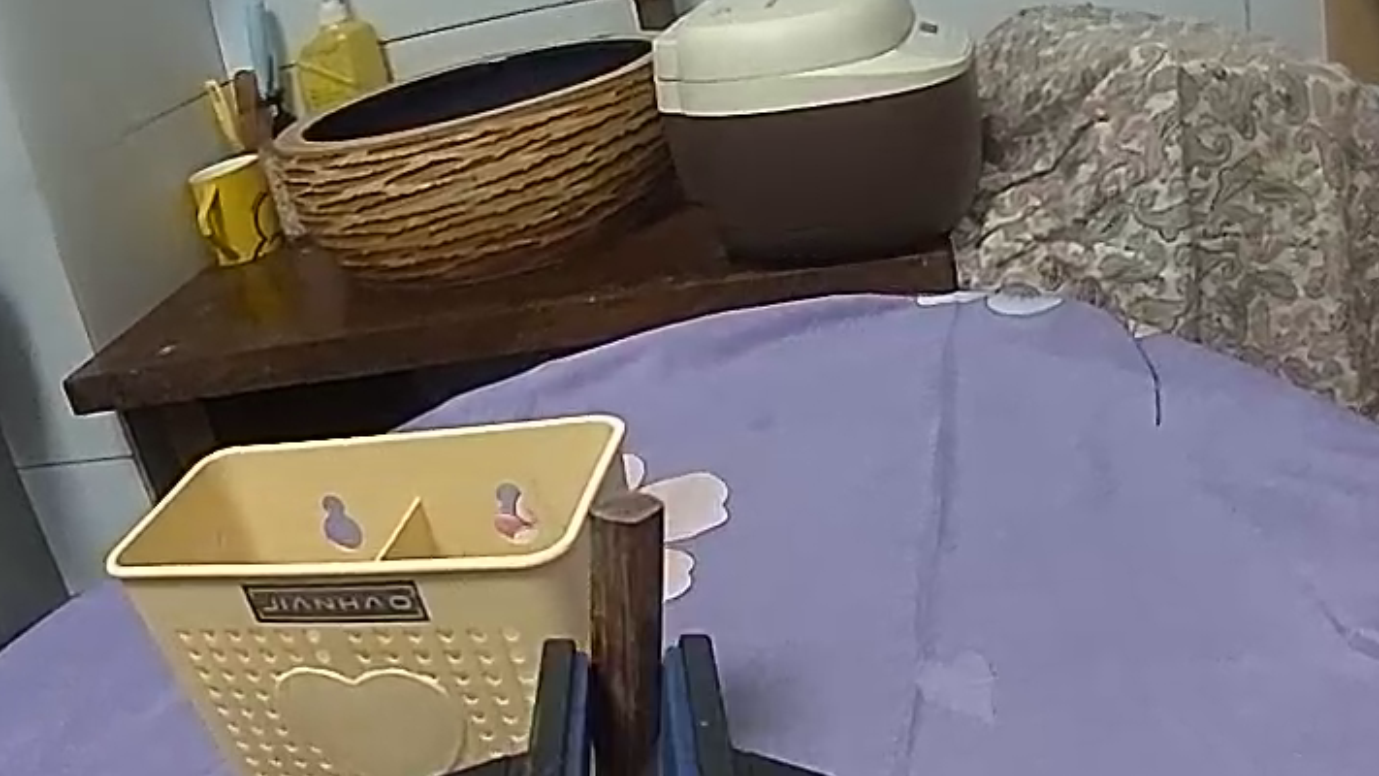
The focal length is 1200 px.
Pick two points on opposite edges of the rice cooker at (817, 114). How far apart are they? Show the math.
Actual size: about 22.1 cm
Edges: (668, 133), (974, 95)
Size in the image = sqrt((974 - 668)^2 + (133 - 95)^2) = 308 px
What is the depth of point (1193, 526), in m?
0.46
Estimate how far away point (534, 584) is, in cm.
27.8
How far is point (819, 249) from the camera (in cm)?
85.0
